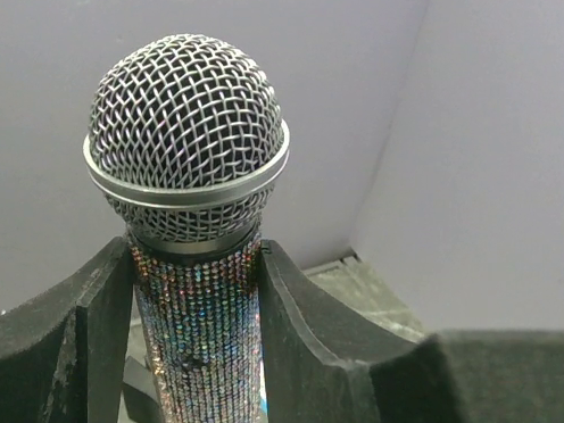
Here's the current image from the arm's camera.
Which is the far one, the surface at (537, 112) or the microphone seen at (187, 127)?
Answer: surface at (537, 112)
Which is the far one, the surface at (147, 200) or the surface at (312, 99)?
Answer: surface at (312, 99)
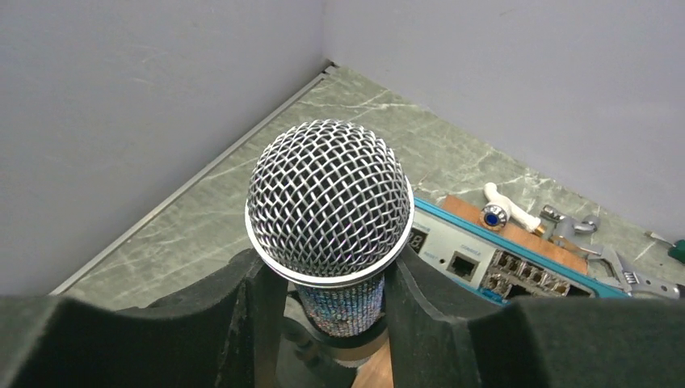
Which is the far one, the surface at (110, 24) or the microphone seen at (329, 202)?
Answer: surface at (110, 24)
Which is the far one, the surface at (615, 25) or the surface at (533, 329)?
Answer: surface at (615, 25)
